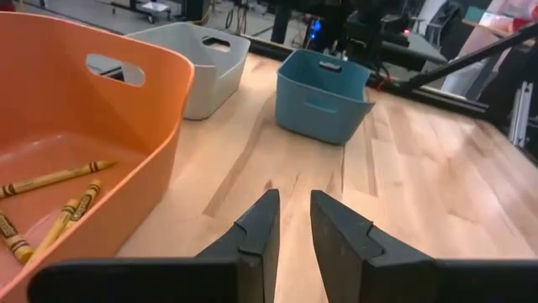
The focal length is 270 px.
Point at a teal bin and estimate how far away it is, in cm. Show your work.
Location: (324, 108)
Edges: (277, 85), (369, 110)
Size in pixels = sqrt((369 - 277)^2 + (110 - 85)^2) = 95 px
Real size: about 12.7 cm
Depth = focal length * real size / size in pixels = 270 * 12.7 / 95 = 36.1 cm
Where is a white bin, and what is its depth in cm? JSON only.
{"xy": [215, 85], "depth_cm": 36.6}
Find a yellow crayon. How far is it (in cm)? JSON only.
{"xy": [13, 188], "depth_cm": 22.0}
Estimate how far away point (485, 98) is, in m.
0.672
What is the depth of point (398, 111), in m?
0.585
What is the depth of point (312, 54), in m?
0.524
